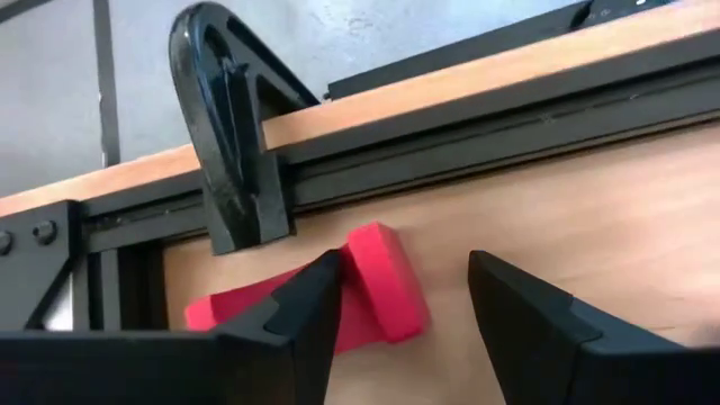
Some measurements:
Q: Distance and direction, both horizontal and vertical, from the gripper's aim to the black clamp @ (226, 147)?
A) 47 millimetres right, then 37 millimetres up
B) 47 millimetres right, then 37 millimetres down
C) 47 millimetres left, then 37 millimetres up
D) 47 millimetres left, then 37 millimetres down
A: C
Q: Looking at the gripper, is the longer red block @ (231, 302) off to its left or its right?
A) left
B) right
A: A
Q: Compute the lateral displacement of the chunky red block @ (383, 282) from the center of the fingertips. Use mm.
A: 5 millimetres left
